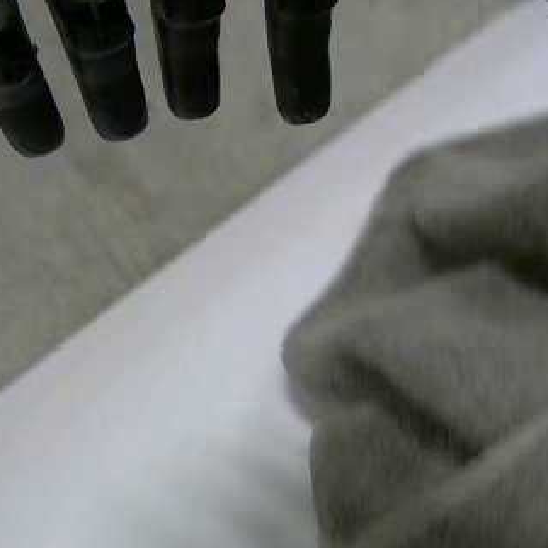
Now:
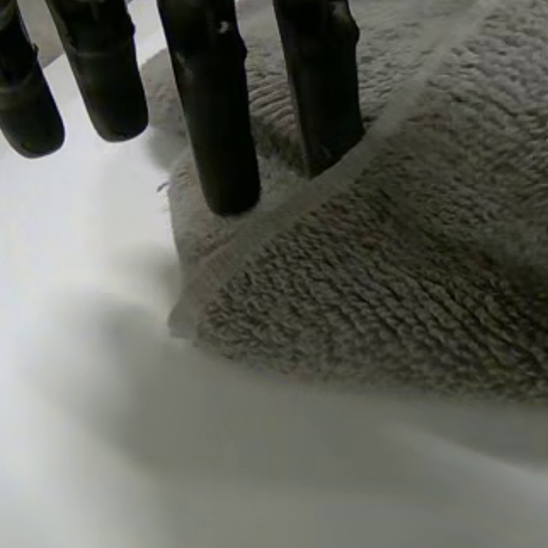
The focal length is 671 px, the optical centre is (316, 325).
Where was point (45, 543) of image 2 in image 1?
out of view
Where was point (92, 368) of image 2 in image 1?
out of view
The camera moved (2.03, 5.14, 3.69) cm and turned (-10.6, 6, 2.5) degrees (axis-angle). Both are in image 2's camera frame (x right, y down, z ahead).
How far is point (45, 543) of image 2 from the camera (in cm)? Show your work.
In image 1: out of view, so can't triangulate
Depth by eye ≈ 15.6 cm
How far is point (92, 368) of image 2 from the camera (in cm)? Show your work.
In image 1: out of view, so can't triangulate
Depth by eye ≈ 19.6 cm
